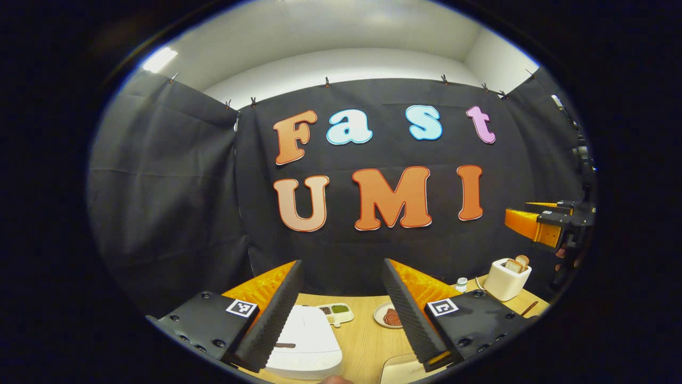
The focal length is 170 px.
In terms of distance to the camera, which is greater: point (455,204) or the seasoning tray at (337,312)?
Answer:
point (455,204)
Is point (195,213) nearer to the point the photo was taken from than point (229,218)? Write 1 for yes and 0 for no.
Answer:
1
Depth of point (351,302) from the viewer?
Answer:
63.6 centimeters
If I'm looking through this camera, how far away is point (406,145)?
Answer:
71.8 centimeters
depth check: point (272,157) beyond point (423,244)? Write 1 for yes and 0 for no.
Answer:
1
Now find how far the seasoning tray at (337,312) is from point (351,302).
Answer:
10.5 centimeters
